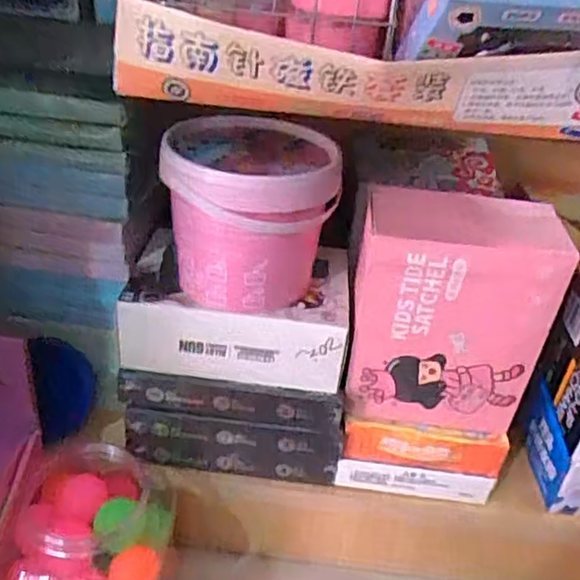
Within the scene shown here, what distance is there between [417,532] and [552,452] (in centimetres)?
14.4

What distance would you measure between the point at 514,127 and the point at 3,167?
1.228ft

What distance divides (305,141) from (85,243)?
0.199 meters

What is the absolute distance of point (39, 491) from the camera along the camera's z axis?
1.711ft

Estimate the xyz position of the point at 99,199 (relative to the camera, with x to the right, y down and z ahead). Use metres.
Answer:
(-0.153, -0.072, 0.509)

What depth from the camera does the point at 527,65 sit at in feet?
1.064

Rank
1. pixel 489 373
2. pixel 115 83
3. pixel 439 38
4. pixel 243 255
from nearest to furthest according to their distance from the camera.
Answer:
pixel 439 38 < pixel 115 83 < pixel 243 255 < pixel 489 373

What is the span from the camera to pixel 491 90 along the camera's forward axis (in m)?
0.334

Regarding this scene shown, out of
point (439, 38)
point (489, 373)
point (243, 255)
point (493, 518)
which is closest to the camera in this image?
point (439, 38)

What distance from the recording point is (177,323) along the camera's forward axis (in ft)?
1.636

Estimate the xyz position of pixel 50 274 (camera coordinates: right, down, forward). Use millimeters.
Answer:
(-205, -13, 544)

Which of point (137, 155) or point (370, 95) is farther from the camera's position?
point (137, 155)

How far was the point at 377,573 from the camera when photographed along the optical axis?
0.629 meters

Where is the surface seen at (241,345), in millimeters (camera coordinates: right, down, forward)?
(-38, 43, 503)

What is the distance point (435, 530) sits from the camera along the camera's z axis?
0.599m

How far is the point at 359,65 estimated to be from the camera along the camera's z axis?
0.313m

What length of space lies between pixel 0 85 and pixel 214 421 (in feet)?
1.020

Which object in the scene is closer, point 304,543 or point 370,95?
point 370,95

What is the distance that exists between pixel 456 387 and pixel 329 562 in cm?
23.7

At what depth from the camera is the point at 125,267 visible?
1.739 feet

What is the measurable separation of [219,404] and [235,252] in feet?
0.484

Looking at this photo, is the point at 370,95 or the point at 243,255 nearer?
the point at 370,95

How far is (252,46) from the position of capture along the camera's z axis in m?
0.317
